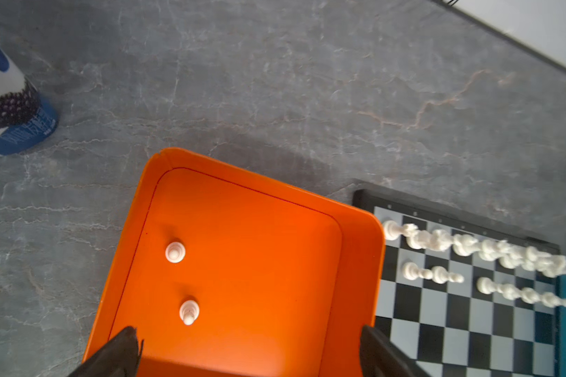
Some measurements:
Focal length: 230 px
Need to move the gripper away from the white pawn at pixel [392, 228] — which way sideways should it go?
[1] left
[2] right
[1] left

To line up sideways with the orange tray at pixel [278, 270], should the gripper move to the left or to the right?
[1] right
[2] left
[1] right

